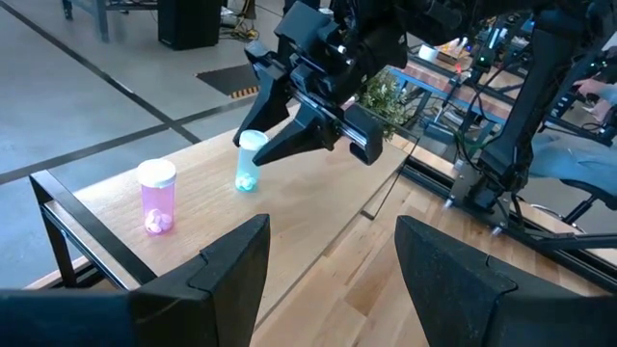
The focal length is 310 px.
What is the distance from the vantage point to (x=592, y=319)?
0.143 feet

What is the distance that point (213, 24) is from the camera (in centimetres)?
315.1

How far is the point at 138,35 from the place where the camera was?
3.016m

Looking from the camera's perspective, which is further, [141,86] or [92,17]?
[92,17]

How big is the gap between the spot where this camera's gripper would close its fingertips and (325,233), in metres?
0.201

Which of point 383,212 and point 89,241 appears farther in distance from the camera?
point 383,212

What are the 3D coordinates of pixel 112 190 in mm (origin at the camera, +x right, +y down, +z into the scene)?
(-180, 13, 281)

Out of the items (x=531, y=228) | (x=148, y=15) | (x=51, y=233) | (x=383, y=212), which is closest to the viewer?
(x=51, y=233)

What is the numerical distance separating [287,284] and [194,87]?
2610mm

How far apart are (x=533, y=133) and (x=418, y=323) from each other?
39.9cm

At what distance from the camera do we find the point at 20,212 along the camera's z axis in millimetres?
1285

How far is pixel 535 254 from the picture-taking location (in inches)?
24.22

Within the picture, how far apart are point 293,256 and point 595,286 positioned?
653mm

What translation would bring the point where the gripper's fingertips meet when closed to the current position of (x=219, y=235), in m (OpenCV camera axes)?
(-0.089, 0.033, 0.162)

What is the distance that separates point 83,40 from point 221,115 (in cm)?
149.6

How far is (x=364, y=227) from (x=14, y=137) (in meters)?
1.961

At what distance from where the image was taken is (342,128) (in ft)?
1.022

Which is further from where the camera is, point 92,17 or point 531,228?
point 92,17

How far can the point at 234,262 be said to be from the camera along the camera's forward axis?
0.069m

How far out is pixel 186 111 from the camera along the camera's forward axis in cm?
224.2

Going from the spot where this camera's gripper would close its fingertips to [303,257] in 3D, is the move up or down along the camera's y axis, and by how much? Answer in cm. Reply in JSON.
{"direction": "down", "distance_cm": 5.3}

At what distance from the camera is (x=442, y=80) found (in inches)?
60.61

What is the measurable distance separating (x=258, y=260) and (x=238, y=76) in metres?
3.068

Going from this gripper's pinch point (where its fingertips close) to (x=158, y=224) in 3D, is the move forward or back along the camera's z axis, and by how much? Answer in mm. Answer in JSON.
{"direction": "forward", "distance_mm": 143}

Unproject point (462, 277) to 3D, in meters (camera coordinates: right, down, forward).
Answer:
(0.035, 0.023, 0.071)

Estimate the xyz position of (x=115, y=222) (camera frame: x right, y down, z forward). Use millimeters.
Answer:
(-161, 38, 255)

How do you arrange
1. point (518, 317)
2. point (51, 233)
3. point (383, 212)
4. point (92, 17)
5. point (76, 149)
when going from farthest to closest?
point (92, 17) → point (76, 149) → point (383, 212) → point (51, 233) → point (518, 317)
